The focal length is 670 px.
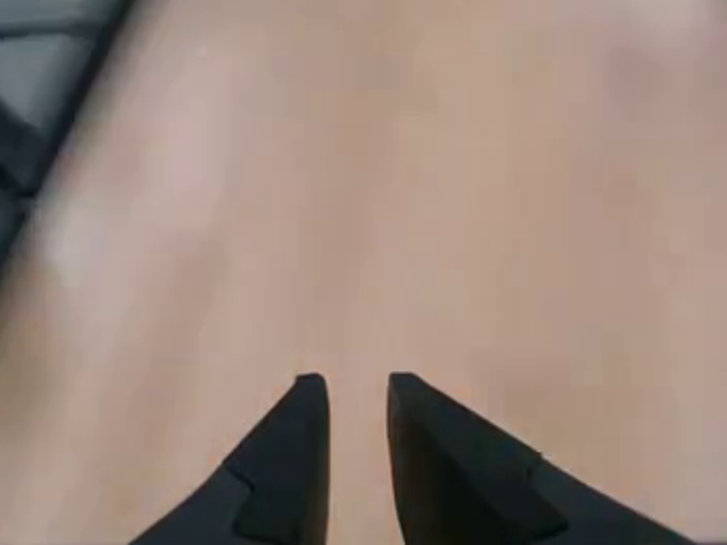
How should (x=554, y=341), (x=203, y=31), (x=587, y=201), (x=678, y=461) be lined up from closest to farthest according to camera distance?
(x=678, y=461) < (x=554, y=341) < (x=587, y=201) < (x=203, y=31)

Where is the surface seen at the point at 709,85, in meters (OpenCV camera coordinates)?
(0.122, -0.066, 0.253)

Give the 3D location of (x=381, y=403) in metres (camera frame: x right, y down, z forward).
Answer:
(0.005, 0.041, 0.210)

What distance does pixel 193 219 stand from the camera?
26.8cm

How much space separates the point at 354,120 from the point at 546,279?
10.8 cm

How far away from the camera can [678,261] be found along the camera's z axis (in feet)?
0.711

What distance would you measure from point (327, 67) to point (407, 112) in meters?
0.051

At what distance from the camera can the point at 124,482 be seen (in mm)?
211

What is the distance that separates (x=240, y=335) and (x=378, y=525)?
0.268 feet

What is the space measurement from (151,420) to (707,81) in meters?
0.230

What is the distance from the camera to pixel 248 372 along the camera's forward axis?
0.225 metres

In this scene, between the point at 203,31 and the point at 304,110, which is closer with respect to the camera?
the point at 304,110

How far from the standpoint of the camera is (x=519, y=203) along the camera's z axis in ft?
0.790

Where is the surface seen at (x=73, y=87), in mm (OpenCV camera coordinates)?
(-150, -95, 338)

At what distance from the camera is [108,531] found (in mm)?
203

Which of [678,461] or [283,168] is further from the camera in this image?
[283,168]

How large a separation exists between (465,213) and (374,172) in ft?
0.135

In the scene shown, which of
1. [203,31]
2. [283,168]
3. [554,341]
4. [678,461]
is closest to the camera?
[678,461]

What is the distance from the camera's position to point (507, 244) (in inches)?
9.16

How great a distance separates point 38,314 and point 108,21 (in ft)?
0.630

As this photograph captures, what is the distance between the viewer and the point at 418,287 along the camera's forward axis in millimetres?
230

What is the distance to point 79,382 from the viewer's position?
0.236 m

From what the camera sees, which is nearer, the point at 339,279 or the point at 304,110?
the point at 339,279
